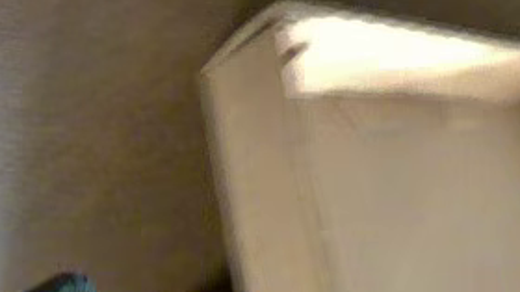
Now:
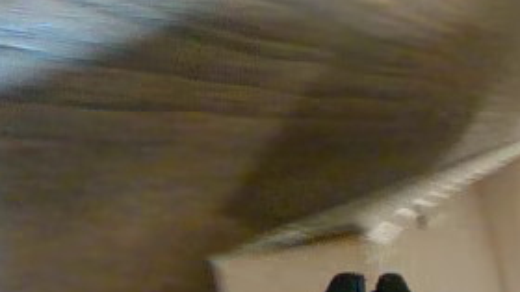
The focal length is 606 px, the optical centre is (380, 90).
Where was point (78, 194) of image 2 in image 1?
out of view
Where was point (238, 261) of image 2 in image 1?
[212, 62]
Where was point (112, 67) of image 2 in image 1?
out of view
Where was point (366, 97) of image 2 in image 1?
out of view
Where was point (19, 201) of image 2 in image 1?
out of view
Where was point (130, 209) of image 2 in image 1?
[128, 10]
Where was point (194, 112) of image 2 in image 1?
out of view
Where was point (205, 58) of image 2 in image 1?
out of view
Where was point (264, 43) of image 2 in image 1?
out of view
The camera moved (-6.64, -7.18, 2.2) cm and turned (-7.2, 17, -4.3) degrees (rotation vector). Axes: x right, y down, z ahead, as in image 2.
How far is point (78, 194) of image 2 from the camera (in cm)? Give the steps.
In image 1: out of view, so can't triangulate
Depth ~ 10.2 cm
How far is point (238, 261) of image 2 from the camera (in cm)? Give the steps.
In image 1: (212, 62)
Lens distortion: small
Corrected for the turn = (212, 62) rotated by (7.2, -17, 4.3) degrees = (-5, -48)
Shift in y = -48 - 261 = -309 px
Pixels from centre = -48 - 90 = -138 px
Depth = (focal length * move down - pixels from centre * move ahead) / shift = (606 * (-7.18) - (-138) * 2.2) / (-309) = (-4351.08 - (-303.6)) / (-309) = -4047.48 / (-309) = 13.1 cm
